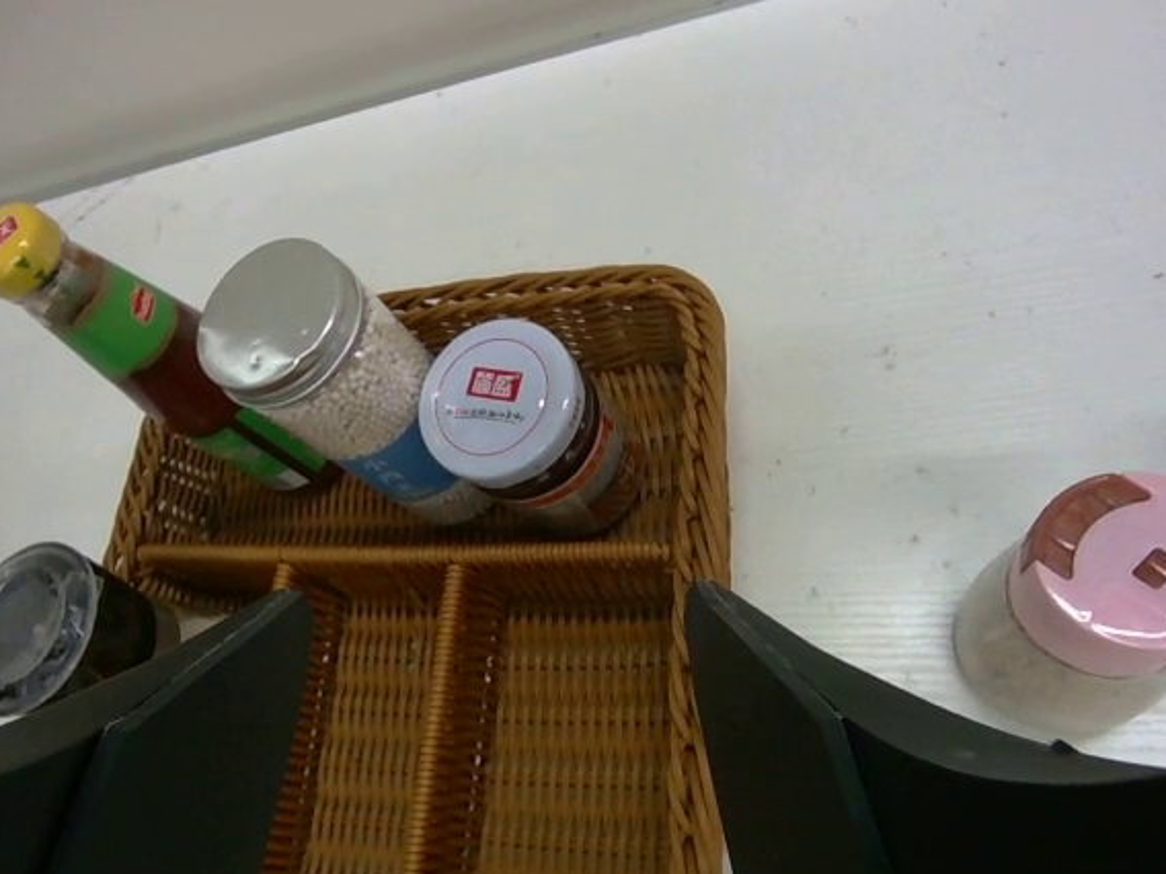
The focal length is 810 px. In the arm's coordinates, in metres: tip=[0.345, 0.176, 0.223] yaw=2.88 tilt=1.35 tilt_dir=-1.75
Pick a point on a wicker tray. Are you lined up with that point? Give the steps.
Wicker tray: at (499, 805)
Going straight down, the gripper lands at: (667, 732)
Offset right in the image ≈ -0.081 m
Offset up in the image ≈ -0.013 m
Image right, in the arm's axes = (cos(yaw), sin(yaw)) = (cos(2.88), sin(2.88)) = (-0.966, 0.259)
Image up, in the arm's axes = (-sin(yaw), cos(yaw)) = (-0.259, -0.966)
Move = offset right × image right + offset up × image up = -0.081 × (-0.966, 0.259) + (-0.013) × (-0.259, -0.966) = (0.082, -0.008) m
New position = tip + move = (0.345, 0.176) + (0.082, -0.008) = (0.427, 0.168) m
Length of the move = √(0.082² + (-0.008)²) = 0.082 m
Lined up (within 0.02 m)? 0.082 ≥ 0.02, so no
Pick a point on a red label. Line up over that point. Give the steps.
Red label: at (493, 384)
Going straight down, the gripper lands at: (667, 732)
Offset right in the image ≈ -0.040 m
Offset up in the image ≈ 0.117 m
Image right, in the arm's axes = (cos(yaw), sin(yaw)) = (cos(2.88), sin(2.88)) = (-0.966, 0.259)
Image up, in the arm's axes = (-sin(yaw), cos(yaw)) = (-0.259, -0.966)
Move = offset right × image right + offset up × image up = -0.040 × (-0.966, 0.259) + 0.117 × (-0.259, -0.966) = (0.008, -0.123) m
New position = tip + move = (0.345, 0.176) + (0.008, -0.123) = (0.353, 0.053) m
Length of the move = √(0.008² + (-0.123)²) = 0.123 m
Already lined up (within 0.02 m)? 0.123 ≥ 0.02, so no
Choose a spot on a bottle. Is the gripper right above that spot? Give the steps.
Bottle: at (120, 323)
Going straight down, the gripper lands at: (667, 732)
Offset right in the image ≈ -0.170 m
Offset up in the image ≈ 0.146 m
Image right, in the arm's axes = (cos(yaw), sin(yaw)) = (cos(2.88), sin(2.88)) = (-0.966, 0.259)
Image up, in the arm's axes = (-sin(yaw), cos(yaw)) = (-0.259, -0.966)
Move = offset right × image right + offset up × image up = -0.170 × (-0.966, 0.259) + 0.146 × (-0.259, -0.966) = (0.126, -0.185) m
New position = tip + move = (0.345, 0.176) + (0.126, -0.185) = (0.471, -0.009) m
Length of the move = √(0.126² + (-0.185)²) = 0.224 m
Lined up (within 0.02 m)? 0.224 ≥ 0.02, so no
